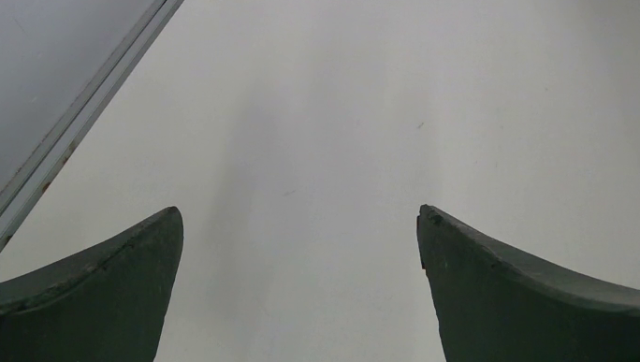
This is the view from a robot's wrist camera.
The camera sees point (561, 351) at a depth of 7 centimetres.
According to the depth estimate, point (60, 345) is 7 centimetres from the camera.
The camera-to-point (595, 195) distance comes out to 29 centimetres.
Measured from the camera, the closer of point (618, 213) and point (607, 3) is point (618, 213).
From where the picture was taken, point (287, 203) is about 27 centimetres away.
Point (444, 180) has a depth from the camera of 29 centimetres.
